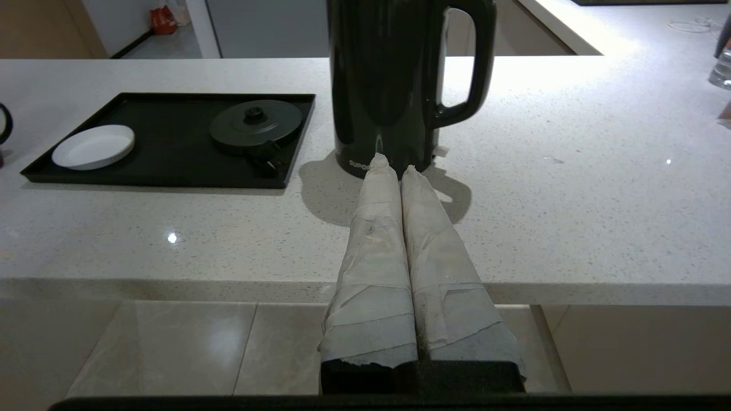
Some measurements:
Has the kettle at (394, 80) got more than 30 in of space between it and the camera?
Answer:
no
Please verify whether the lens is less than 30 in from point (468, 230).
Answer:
yes
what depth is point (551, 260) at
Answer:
approximately 14.6 in
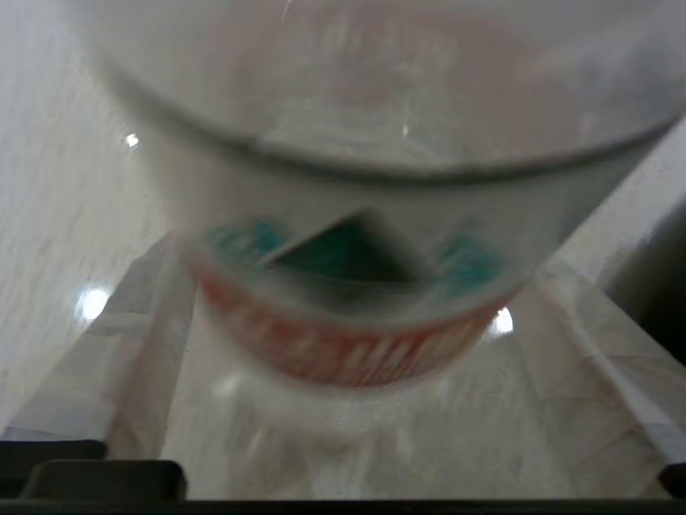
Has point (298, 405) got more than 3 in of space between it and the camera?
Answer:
yes
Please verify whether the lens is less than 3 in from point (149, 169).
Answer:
no
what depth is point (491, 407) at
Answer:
approximately 5.9 in
